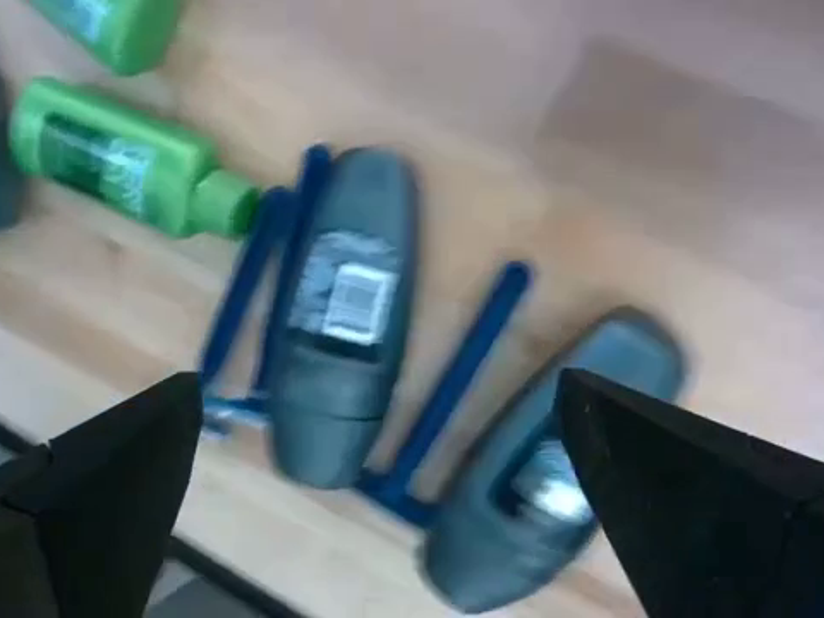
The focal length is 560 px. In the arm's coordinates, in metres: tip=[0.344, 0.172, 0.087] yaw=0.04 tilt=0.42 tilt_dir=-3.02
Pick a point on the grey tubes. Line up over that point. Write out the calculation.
Grey tubes: pixel (340, 327)
Going straight down, the gripper lands at: (483, 266)
Gap right in the image ≈ -0.036 m
Gap up in the image ≈ -0.015 m
Image right, in the arm's axes = (cos(yaw), sin(yaw)) = (cos(0.04), sin(0.04)) = (0.999, 0.040)
Image up, in the arm's axes = (-sin(yaw), cos(yaw)) = (-0.040, 0.999)
Move = gap right * image right + gap up * image up = -0.036 * (0.999, 0.040) + (-0.015) * (-0.040, 0.999) = (-0.035, -0.016) m
Goal = tip + move = (0.344, 0.172) + (-0.035, -0.016) = (0.309, 0.156) m
Length of the move = sqrt((-0.035)^2 + (-0.016)^2) = 0.038 m
Lined up before the move (within 0.02 m)? 0.038 >= 0.02, so no
